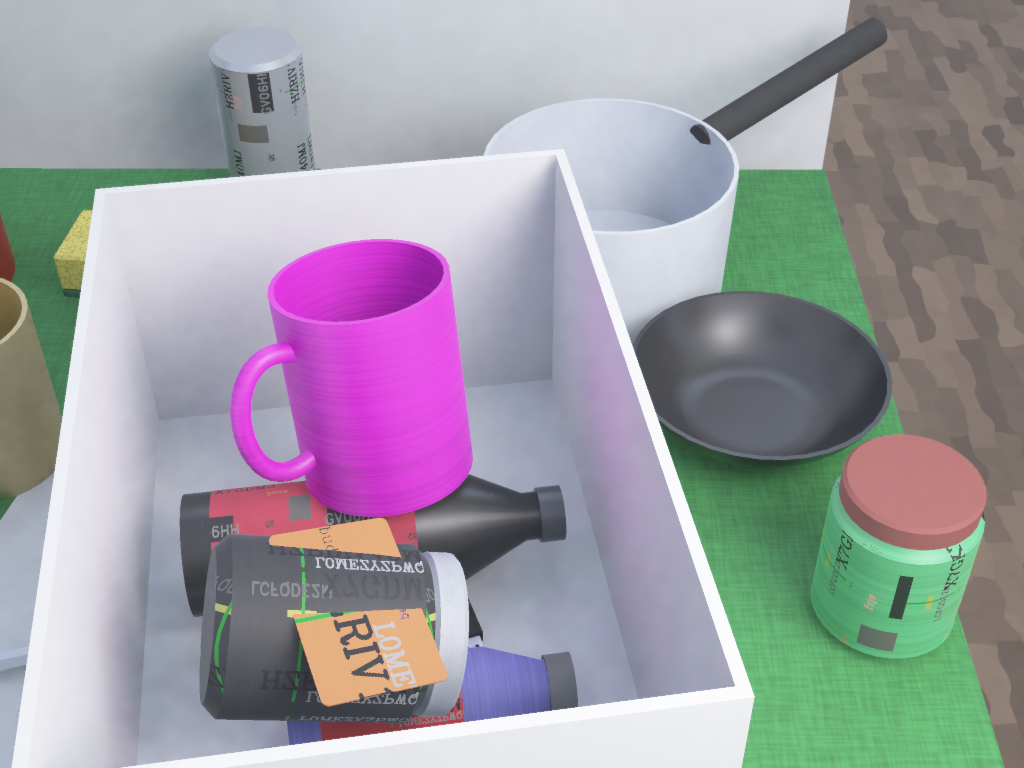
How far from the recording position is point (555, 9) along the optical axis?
1040 mm

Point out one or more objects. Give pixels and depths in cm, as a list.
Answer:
- jar (898, 545): 65.3 cm

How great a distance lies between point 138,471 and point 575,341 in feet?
0.833

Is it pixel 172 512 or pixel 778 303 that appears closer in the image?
pixel 172 512

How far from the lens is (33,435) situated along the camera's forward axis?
790 mm

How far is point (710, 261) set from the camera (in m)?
0.890

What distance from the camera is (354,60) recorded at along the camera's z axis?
1070 millimetres

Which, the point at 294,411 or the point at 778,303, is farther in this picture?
the point at 778,303

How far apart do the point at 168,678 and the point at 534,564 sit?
0.204 meters

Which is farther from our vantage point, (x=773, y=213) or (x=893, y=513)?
(x=773, y=213)

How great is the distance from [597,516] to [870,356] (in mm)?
216

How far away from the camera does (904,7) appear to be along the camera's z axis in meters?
3.148

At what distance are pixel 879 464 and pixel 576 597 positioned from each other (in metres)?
0.177

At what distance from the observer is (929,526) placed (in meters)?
0.645

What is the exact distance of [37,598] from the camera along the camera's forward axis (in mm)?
523

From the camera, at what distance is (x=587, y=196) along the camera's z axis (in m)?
1.013

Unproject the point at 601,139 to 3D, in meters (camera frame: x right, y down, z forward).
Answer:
(0.065, -0.177, 0.983)

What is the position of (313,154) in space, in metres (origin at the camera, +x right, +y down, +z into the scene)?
(-0.151, -0.174, 1.029)
